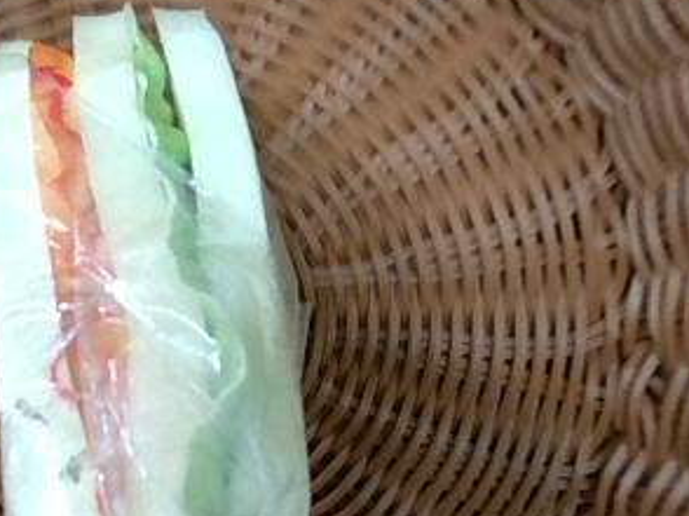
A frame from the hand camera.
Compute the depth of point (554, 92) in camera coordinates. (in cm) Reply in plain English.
In camera coordinates, point (554, 92) has a depth of 21.4 centimeters.

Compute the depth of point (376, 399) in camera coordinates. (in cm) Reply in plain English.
In camera coordinates, point (376, 399) has a depth of 22.9 centimeters.

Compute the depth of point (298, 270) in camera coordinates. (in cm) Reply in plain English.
In camera coordinates, point (298, 270) has a depth of 22.1 centimeters.

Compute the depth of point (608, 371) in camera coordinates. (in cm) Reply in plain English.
In camera coordinates, point (608, 371) has a depth of 22.3 centimeters.

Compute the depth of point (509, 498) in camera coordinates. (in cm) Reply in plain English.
In camera coordinates, point (509, 498) has a depth of 22.8 centimeters.

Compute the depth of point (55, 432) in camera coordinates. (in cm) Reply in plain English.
In camera coordinates, point (55, 432) has a depth of 12.0 centimeters.

